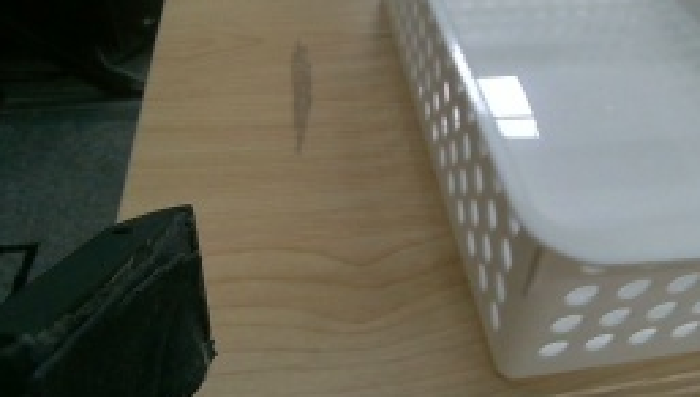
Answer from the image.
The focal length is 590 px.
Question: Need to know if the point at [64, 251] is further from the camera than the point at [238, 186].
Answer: yes

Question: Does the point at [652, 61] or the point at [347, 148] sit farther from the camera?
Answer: point at [652, 61]

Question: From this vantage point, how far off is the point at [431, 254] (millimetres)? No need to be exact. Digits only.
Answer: 226

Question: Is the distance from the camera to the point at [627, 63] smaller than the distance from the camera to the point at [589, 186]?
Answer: no

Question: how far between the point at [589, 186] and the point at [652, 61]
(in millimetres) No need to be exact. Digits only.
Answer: 119

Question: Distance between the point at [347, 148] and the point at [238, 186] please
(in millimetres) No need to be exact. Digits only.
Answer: 50

